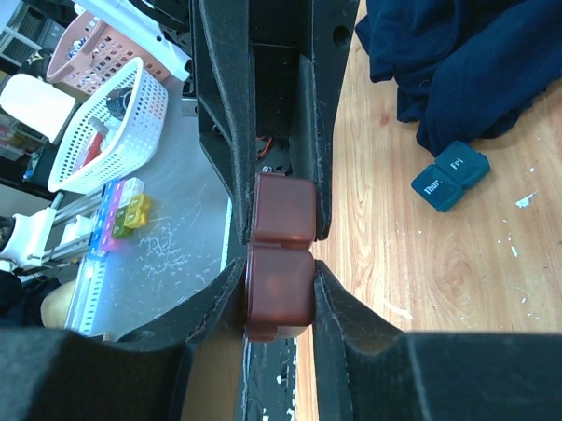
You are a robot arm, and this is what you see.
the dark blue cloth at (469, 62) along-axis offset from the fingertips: 8.1 inches
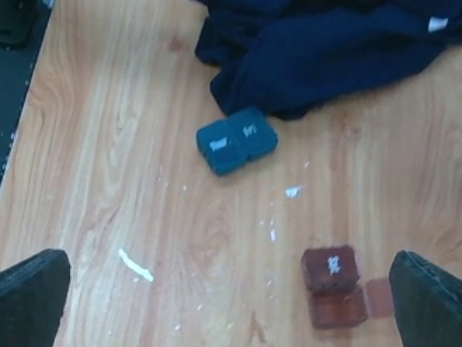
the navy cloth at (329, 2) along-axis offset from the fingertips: 13.7 inches
